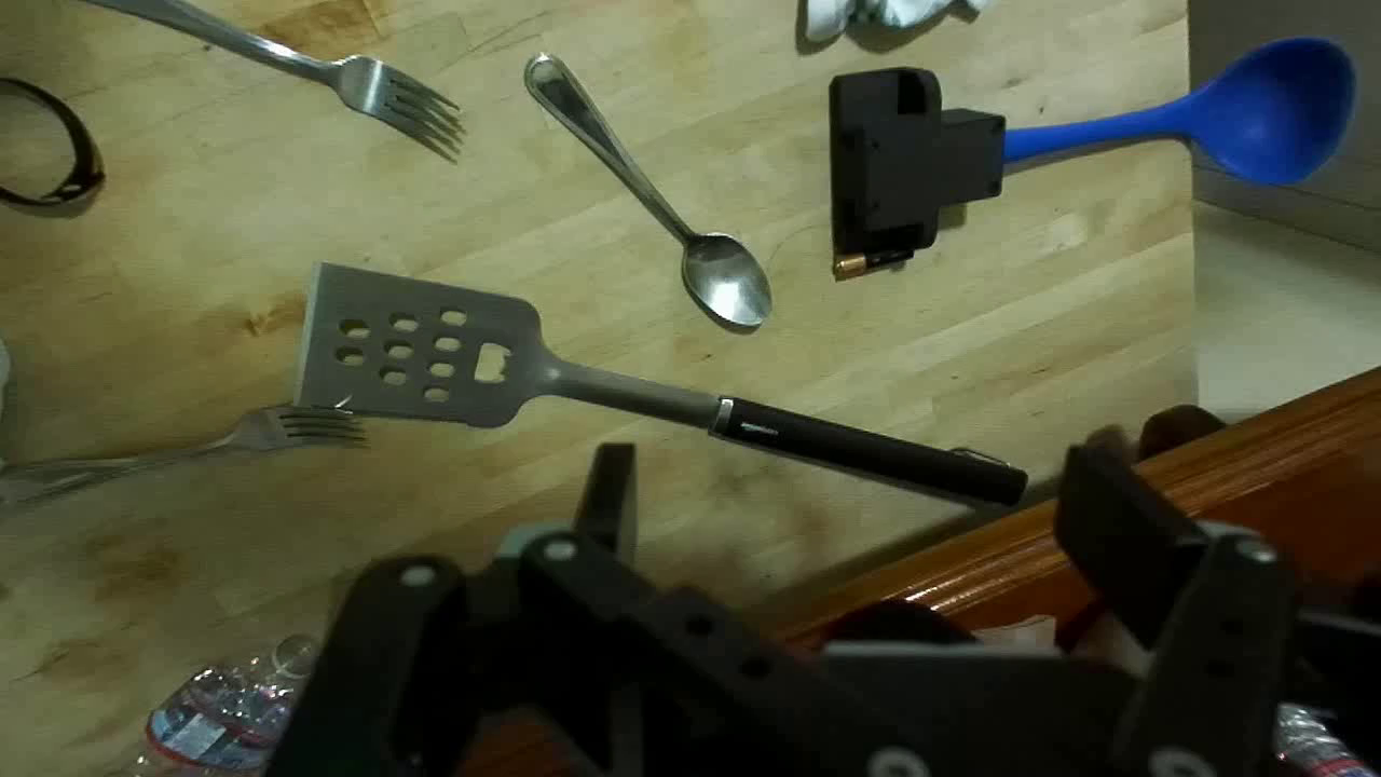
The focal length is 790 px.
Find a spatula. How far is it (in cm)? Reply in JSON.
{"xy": [863, 446], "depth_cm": 54.2}
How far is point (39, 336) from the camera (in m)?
0.427
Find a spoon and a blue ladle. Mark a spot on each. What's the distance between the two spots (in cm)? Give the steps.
Spoon: pixel (728, 278), depth ≈ 46.8 cm
Blue ladle: pixel (1273, 113), depth ≈ 46.5 cm
Difference across the image ≈ 33.3 cm
Depth difference = 46.8 - 46.5 = 0.3 cm
Straight-line distance = sqrt(difference across the image^2 + depth difference^2) = sqrt(33.3^2 + 0.3^2) = 33.3 cm
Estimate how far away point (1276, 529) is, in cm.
44.3
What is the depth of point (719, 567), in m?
0.585
